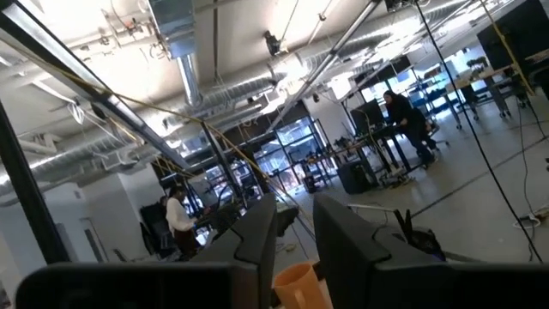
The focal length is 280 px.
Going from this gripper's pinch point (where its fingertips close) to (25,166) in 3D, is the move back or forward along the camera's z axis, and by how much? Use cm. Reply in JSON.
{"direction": "forward", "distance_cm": 58.7}

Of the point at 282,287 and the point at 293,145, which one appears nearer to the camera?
the point at 282,287

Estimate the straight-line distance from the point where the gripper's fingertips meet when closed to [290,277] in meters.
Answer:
0.53

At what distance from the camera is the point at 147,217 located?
17.581 feet

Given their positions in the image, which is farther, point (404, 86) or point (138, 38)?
point (404, 86)

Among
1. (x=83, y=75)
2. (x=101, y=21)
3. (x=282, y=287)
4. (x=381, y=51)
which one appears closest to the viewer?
(x=282, y=287)

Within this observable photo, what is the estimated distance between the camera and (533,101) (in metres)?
4.10

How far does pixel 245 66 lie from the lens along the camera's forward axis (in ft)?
15.84

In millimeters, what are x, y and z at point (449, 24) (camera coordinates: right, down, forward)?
(3188, -2378, 4950)

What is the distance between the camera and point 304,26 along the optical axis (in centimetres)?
432.9

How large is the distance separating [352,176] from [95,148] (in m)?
4.44

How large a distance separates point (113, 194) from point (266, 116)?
333.8 centimetres

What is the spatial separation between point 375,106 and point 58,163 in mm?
5296

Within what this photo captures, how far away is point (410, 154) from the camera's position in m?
4.65

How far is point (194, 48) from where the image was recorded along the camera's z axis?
2993 millimetres

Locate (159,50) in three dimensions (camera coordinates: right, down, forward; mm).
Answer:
(-1205, -1144, 2972)

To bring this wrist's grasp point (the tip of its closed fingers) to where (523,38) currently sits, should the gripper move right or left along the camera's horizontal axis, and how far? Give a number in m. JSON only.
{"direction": "right", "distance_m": 2.106}

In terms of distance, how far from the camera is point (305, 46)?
4952 millimetres

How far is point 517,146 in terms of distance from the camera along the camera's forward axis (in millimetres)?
3475

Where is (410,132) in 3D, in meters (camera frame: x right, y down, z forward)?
(2.233, -0.387, 4.461)

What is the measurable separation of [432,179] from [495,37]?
6.476 feet

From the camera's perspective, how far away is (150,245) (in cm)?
525.4

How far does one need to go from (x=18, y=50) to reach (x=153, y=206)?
4.30 m

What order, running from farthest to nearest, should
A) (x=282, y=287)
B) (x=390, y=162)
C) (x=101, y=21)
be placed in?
(x=390, y=162) → (x=101, y=21) → (x=282, y=287)

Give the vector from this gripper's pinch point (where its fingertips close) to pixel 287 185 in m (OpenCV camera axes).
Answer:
(0.295, 0.548, 5.301)

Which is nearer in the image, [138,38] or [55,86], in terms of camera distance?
[138,38]

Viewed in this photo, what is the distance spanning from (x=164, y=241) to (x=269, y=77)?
365.7 cm
